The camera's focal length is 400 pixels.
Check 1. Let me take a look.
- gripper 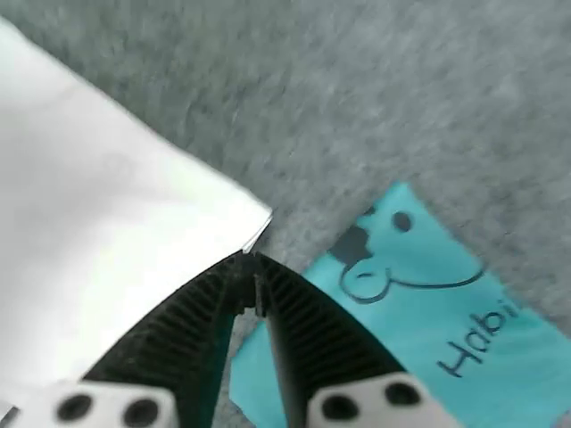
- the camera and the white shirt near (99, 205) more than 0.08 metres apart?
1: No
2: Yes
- 2: Yes
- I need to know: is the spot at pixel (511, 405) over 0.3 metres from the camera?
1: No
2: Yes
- 1: No
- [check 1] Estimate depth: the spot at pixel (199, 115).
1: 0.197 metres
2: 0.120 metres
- 1: 0.197 metres
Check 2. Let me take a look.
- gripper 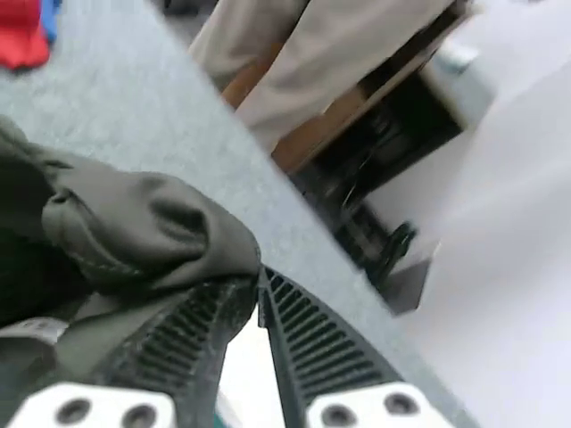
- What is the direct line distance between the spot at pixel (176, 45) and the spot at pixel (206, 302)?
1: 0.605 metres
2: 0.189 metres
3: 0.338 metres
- 1: 0.605 metres
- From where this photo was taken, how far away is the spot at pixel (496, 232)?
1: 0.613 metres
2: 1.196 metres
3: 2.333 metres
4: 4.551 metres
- 2: 1.196 metres
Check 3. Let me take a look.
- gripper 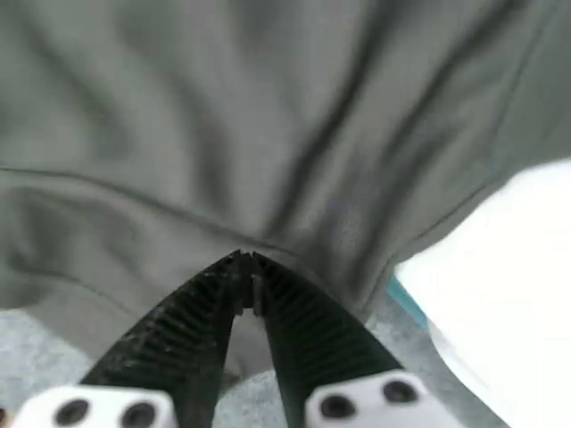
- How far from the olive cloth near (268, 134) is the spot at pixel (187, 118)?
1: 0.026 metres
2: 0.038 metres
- 1: 0.026 metres
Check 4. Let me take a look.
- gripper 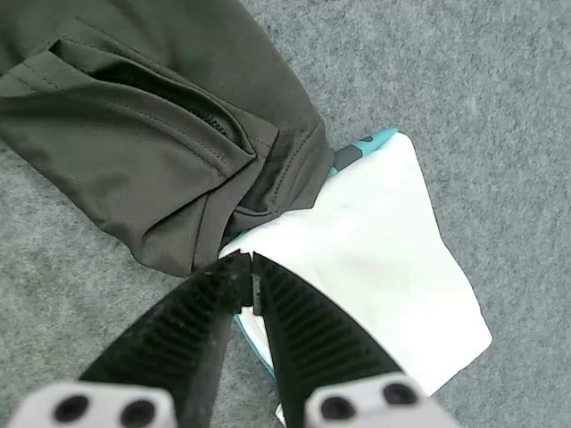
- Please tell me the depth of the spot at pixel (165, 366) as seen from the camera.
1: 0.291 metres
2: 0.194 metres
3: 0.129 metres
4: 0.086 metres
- 4: 0.086 metres
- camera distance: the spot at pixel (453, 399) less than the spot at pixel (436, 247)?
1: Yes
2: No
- 2: No
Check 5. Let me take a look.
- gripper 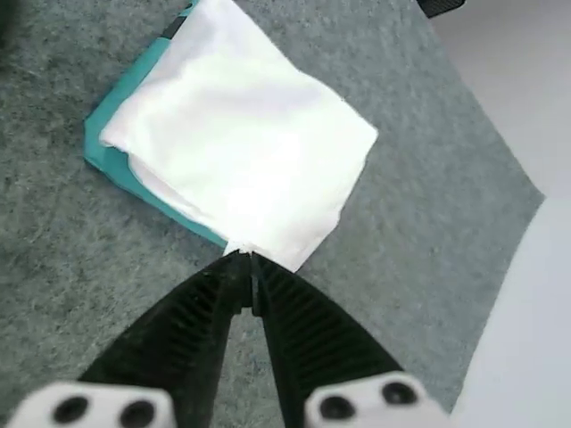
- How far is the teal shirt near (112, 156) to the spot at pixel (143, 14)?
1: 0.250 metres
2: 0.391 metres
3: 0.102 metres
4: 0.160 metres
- 3: 0.102 metres
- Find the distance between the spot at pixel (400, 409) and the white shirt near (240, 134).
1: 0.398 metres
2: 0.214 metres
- 2: 0.214 metres
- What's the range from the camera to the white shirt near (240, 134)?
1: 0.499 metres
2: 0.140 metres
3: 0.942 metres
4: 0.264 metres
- 4: 0.264 metres
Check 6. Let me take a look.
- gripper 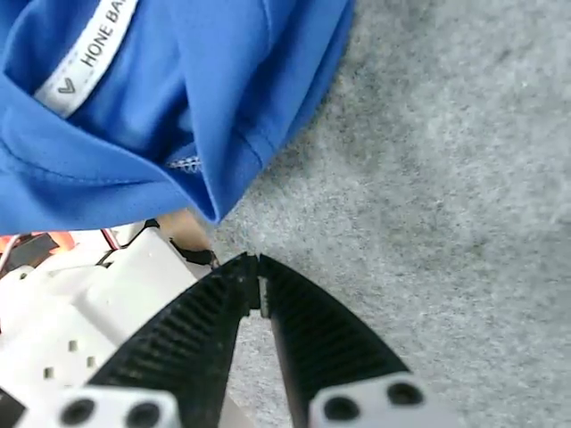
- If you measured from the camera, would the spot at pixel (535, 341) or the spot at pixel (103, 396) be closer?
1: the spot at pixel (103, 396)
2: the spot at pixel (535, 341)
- 1: the spot at pixel (103, 396)
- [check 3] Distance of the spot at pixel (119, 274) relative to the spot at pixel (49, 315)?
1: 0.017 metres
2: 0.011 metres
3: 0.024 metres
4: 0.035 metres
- 4: 0.035 metres
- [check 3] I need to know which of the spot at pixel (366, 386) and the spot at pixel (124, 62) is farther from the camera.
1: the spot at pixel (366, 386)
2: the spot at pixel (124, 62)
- 2: the spot at pixel (124, 62)
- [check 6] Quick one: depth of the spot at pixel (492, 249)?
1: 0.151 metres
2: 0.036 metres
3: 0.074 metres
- 1: 0.151 metres
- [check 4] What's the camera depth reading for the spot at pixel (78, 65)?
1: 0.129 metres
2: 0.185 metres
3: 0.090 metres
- 2: 0.185 metres
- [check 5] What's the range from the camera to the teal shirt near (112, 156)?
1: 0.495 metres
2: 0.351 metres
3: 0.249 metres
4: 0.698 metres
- 3: 0.249 metres
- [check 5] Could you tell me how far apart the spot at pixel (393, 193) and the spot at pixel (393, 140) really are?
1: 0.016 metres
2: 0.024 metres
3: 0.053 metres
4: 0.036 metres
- 3: 0.053 metres
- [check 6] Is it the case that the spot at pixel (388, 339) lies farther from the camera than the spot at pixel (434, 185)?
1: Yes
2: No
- 1: Yes
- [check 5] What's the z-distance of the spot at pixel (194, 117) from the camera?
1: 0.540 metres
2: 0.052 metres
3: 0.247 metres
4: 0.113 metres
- 3: 0.247 metres
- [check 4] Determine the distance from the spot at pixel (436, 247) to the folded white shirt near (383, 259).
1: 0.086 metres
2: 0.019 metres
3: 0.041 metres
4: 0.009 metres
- 3: 0.041 metres
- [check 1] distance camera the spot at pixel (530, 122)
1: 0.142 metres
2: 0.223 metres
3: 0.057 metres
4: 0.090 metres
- 2: 0.223 metres
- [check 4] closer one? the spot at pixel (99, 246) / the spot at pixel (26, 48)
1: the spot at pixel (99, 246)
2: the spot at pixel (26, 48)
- 2: the spot at pixel (26, 48)
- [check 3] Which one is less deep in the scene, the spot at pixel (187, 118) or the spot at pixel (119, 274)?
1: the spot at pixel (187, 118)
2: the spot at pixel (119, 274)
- 1: the spot at pixel (187, 118)
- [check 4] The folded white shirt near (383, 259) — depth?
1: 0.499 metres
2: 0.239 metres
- 2: 0.239 metres
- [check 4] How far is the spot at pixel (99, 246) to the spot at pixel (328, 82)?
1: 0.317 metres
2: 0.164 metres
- 2: 0.164 metres
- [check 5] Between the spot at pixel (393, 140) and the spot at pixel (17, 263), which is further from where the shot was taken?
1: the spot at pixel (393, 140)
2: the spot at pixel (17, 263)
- 1: the spot at pixel (393, 140)
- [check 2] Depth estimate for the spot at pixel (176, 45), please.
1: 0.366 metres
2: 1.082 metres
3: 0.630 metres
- 3: 0.630 metres
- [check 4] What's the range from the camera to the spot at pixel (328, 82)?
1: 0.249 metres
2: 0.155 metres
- 1: 0.249 metres
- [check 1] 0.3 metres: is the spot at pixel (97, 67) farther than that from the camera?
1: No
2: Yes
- 1: No
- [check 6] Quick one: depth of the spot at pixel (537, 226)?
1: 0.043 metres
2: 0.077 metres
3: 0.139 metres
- 3: 0.139 metres
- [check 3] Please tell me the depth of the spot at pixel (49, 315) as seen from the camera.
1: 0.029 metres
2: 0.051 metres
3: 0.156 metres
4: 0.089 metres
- 3: 0.156 metres
